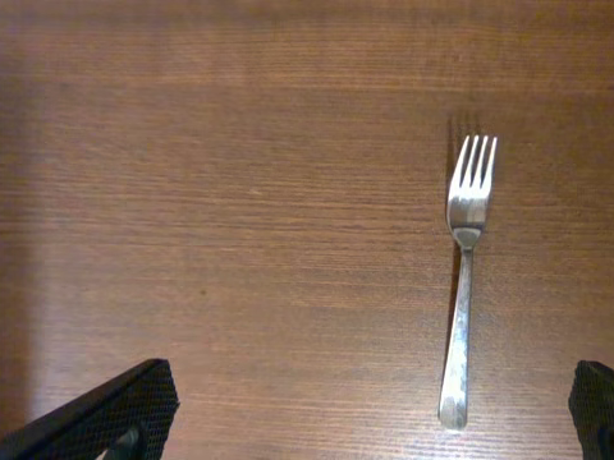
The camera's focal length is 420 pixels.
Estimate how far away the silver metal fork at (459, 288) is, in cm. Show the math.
True span: about 18.7 cm
Opposite edges: (444, 425), (476, 136)
Apparent span = sqrt((476 - 444)^2 + (425 - 136)^2) = 291 px
Depth = focal length * true span / apparent span = 420 * 18.7 / 291 = 27.0 cm
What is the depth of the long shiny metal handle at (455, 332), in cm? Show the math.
True span: about 9.8 cm
Opposite edges: (452, 428), (458, 281)
Apparent span = sqrt((458 - 452)^2 + (428 - 281)^2) = 147 px
Depth = focal length * true span / apparent span = 420 * 9.8 / 147 = 28.0 cm
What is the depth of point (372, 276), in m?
0.268
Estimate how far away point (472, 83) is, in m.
0.265
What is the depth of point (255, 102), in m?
0.263
